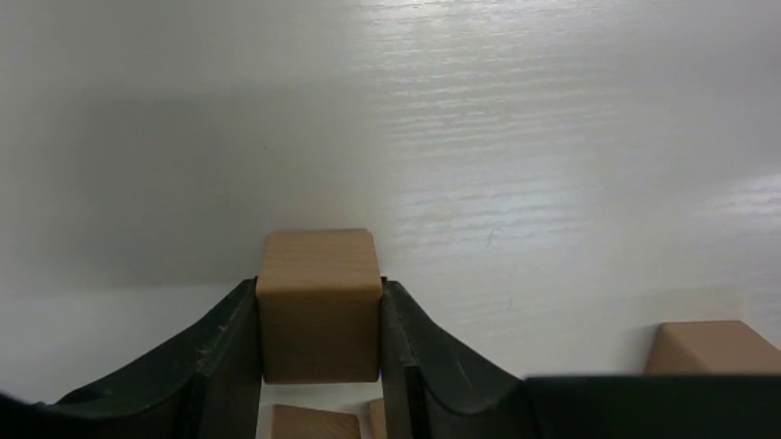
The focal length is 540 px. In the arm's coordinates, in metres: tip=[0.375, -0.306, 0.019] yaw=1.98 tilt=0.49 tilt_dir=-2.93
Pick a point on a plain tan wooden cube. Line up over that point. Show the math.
Plain tan wooden cube: at (320, 285)
Where the gripper would land: (321, 290)
Error right in the picture ~ -0.001 m
Error up in the picture ~ 0.013 m
Picture right, in the arm's axes = (cos(yaw), sin(yaw)) = (cos(1.98), sin(1.98)) = (-0.398, 0.917)
Picture up, in the arm's axes = (-sin(yaw), cos(yaw)) = (-0.917, -0.398)
Move = error right * picture right + error up * picture up = -0.001 * (-0.398, 0.917) + 0.013 * (-0.917, -0.398) = (-0.012, -0.006) m
Goal = tip + move = (0.375, -0.306) + (-0.012, -0.006) = (0.363, -0.312) m
Length of the move = sqrt((-0.012)**2 + (-0.006)**2) = 0.013 m
Lined up before the move (within 0.02 m)? 0.013 < 0.02, so yes
